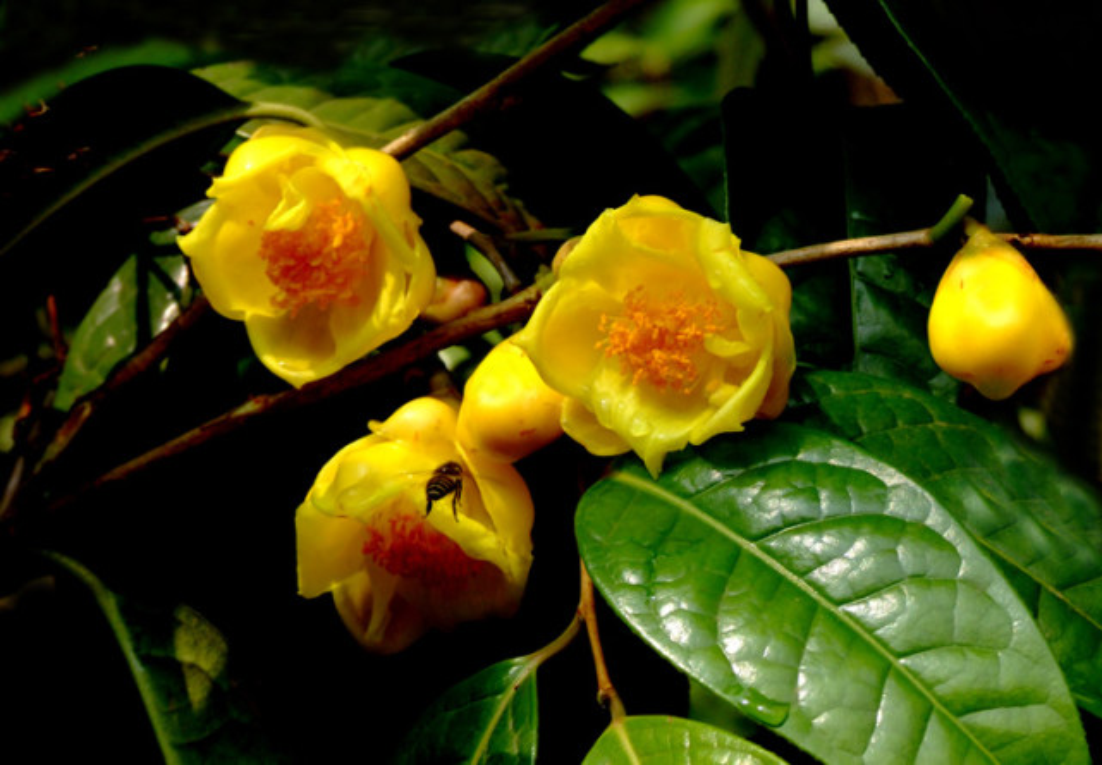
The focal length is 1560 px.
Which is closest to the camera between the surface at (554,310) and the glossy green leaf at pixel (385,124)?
The surface at (554,310)
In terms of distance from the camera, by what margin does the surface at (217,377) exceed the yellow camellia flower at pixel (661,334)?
About 2.9 inches
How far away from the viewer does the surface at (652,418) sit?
About 12.5 inches
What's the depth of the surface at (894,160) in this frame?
About 15.7 inches
